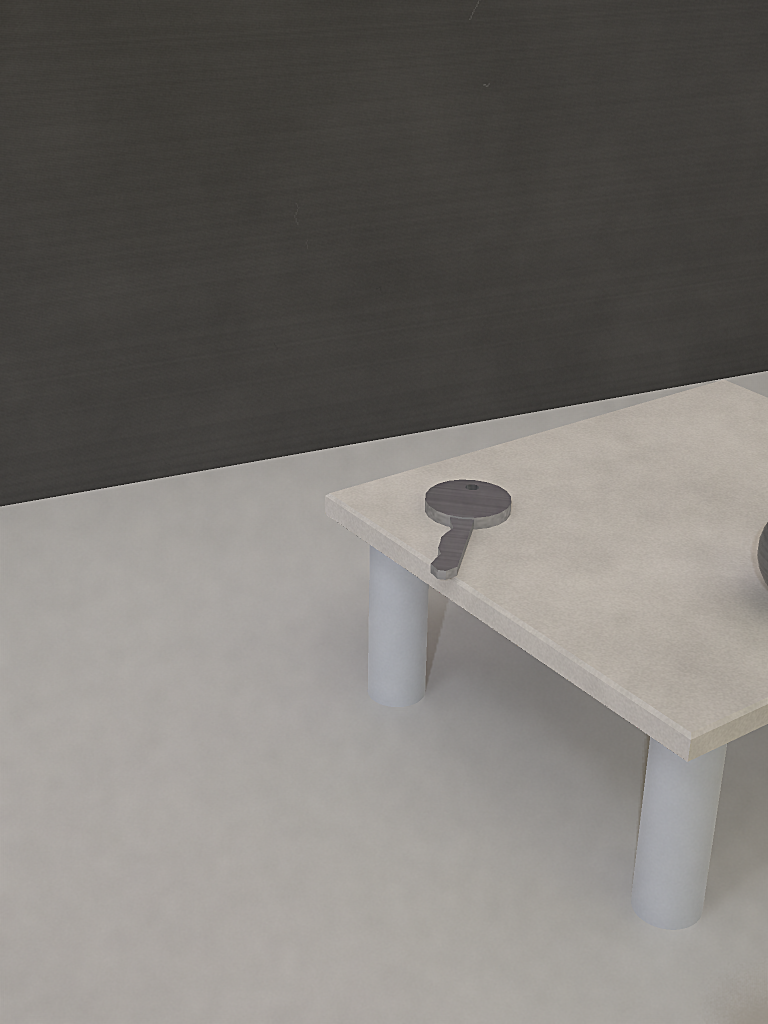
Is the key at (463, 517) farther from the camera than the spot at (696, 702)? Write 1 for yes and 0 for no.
1
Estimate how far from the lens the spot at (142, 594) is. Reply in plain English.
Roughly 51.6 centimetres from the viewpoint.
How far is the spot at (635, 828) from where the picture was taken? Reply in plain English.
Approximately 40.5 centimetres.
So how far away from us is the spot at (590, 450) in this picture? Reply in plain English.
The spot at (590, 450) sits about 46.6 centimetres away.
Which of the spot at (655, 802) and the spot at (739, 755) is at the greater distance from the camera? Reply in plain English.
The spot at (739, 755) is further away.
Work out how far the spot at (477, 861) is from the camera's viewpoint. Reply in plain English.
It's about 39.2 centimetres away.
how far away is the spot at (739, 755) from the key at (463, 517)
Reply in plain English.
Approximately 11.2 centimetres.
